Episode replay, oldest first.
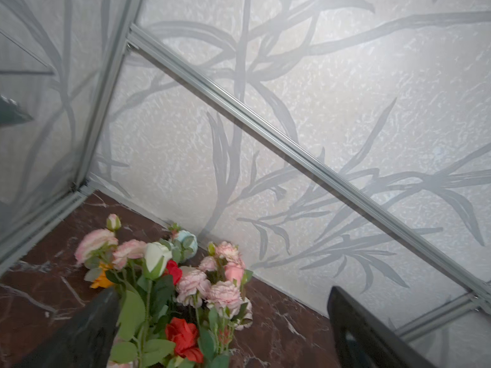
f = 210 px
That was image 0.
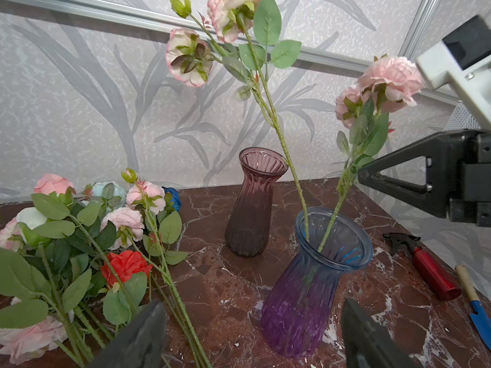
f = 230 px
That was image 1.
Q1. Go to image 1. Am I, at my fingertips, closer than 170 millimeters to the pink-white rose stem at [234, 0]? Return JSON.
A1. {"answer": false}

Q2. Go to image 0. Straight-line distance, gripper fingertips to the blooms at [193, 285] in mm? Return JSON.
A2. {"answer_mm": 391}

